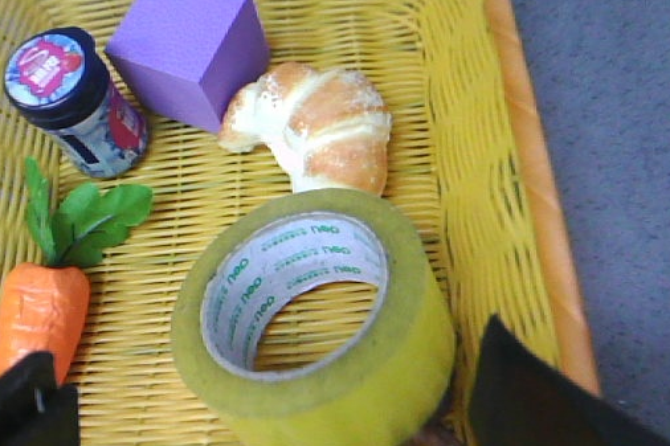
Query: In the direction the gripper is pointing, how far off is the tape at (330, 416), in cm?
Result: 9.2 centimetres
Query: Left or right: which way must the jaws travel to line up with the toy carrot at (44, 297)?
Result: left
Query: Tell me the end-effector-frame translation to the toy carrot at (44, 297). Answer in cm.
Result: left 10.5 centimetres, then down 7.4 centimetres, then forward 17.7 centimetres
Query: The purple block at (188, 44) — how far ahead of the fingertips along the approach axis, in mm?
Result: 244 millimetres
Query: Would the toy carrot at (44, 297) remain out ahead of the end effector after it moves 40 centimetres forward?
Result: no
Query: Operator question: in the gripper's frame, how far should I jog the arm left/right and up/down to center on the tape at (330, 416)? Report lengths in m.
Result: right 0.022 metres, then down 0.075 metres
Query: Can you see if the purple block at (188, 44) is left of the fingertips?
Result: yes
